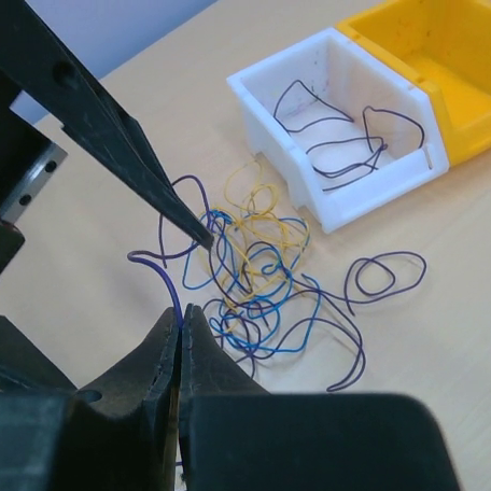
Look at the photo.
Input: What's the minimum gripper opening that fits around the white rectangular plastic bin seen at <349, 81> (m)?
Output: 0.140 m
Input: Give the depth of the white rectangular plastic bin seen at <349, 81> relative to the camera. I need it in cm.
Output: 42.8 cm
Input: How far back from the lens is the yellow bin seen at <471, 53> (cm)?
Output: 43.0 cm
